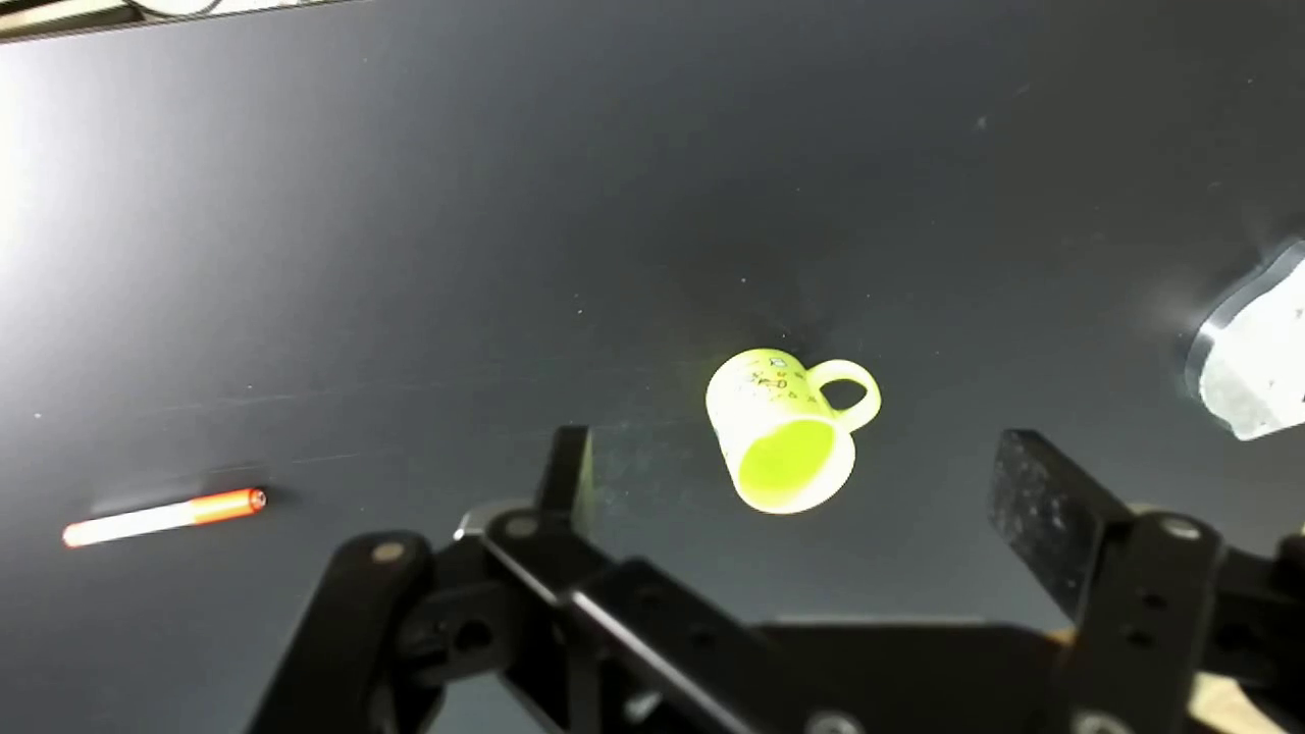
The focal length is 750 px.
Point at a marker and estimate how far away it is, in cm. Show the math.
Location: (215, 508)
Edge pixels: (63, 537), (266, 498)
Size in the image = √((266 - 63)² + (537 - 498)²) = 207 px
True size ≈ 14.7 cm
Distance from the camera = focal length · true size / size in the image = 750 · 14.7 / 207 = 53.3 cm
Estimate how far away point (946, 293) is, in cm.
58.2
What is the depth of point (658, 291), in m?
0.54
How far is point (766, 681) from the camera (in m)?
0.07
